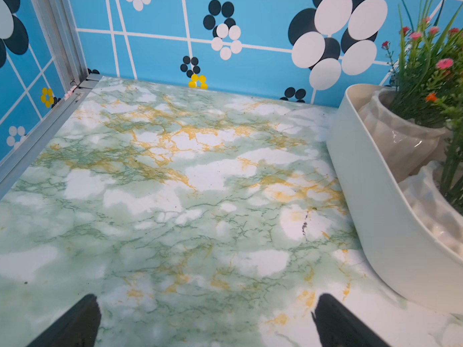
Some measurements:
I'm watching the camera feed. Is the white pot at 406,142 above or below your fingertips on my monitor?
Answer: above
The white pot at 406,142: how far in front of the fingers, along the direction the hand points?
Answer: 17.6 cm
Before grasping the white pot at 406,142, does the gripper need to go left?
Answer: no
